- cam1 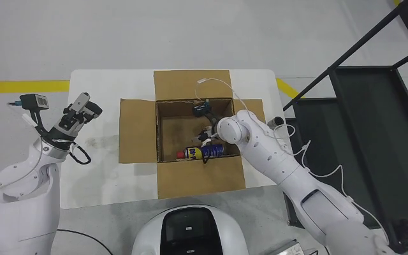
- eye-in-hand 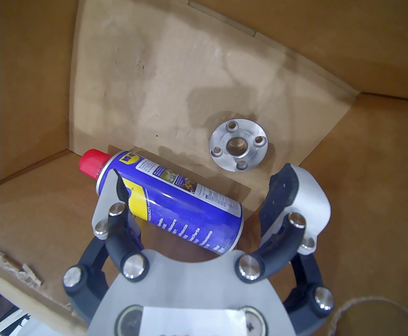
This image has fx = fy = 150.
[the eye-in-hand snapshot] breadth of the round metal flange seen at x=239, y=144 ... 2.2 in.
